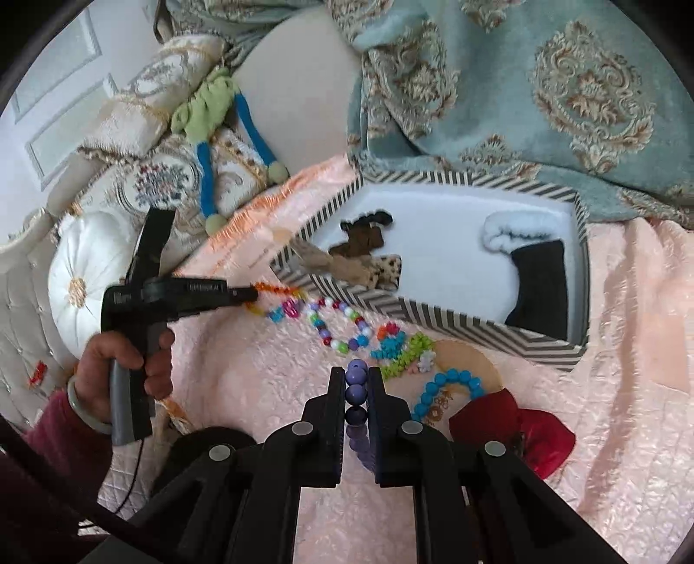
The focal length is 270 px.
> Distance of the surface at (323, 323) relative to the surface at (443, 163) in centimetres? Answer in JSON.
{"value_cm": 34.8}
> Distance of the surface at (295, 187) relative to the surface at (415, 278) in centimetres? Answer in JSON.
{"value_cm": 47.6}
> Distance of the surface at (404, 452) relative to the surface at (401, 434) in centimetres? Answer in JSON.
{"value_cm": 0.6}
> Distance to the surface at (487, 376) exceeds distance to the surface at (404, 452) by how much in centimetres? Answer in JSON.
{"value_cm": 10.3}
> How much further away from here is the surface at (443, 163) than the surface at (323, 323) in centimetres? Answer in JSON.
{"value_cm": 13.0}
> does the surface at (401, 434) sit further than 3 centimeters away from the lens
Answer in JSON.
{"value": true}
